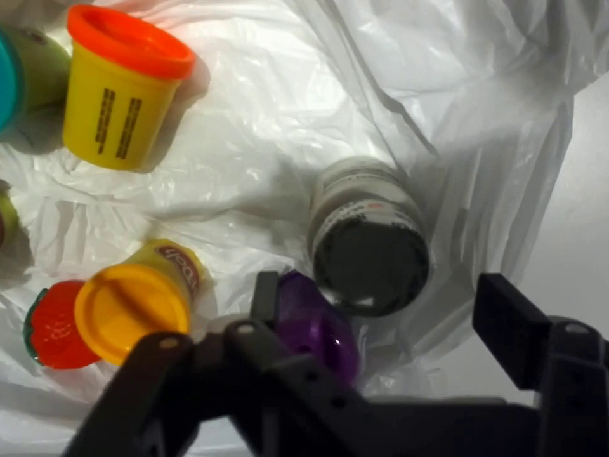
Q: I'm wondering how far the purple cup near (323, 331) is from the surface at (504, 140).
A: ~10.2 centimetres
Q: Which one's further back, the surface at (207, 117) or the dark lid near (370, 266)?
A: The surface at (207, 117) is farther.
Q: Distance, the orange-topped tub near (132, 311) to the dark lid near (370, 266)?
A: About 11.2 centimetres.
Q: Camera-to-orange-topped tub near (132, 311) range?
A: It's 20.4 centimetres away.
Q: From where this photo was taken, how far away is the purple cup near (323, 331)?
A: It's roughly 19.5 centimetres from the lens.
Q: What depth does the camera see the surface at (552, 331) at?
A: It's 12.1 centimetres away.
